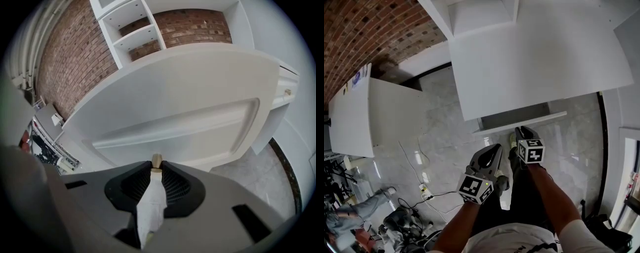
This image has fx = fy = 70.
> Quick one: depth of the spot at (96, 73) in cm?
58 cm
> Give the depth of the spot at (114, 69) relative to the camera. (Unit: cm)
58 cm
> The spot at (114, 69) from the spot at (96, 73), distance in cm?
24 cm
